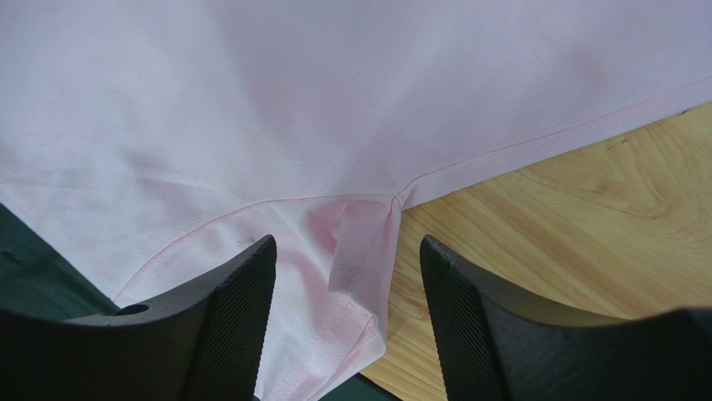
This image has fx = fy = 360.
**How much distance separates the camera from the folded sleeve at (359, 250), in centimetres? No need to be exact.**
18

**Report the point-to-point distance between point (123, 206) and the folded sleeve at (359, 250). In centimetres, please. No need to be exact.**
14

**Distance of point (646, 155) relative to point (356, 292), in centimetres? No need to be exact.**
14

